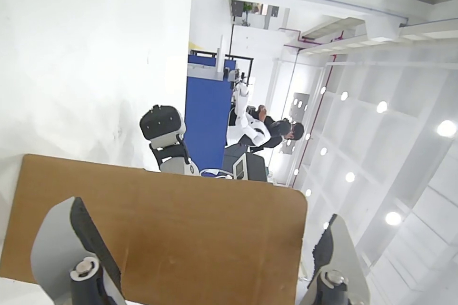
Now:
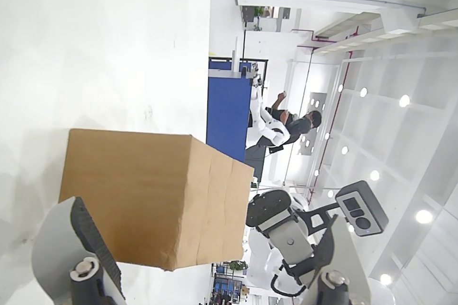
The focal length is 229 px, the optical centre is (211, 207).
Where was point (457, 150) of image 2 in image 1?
[427, 157]
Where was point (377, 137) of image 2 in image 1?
[354, 141]
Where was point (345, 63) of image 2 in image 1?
[329, 65]
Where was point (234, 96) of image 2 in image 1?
[214, 98]
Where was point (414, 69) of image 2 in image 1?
[393, 77]
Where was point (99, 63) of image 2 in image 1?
[63, 97]
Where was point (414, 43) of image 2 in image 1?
[395, 51]
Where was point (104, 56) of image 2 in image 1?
[68, 89]
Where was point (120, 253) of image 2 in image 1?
hidden
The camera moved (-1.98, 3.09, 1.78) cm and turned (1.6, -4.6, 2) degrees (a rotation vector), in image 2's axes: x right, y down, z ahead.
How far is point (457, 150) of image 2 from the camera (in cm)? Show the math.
Same point in image 1: (427, 157)
Lens distortion: too large to triangulate
Estimated depth ~ 382.6 cm
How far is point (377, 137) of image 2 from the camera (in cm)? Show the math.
Same point in image 1: (354, 141)
Lens distortion: too large to triangulate
Estimated depth ~ 540.6 cm
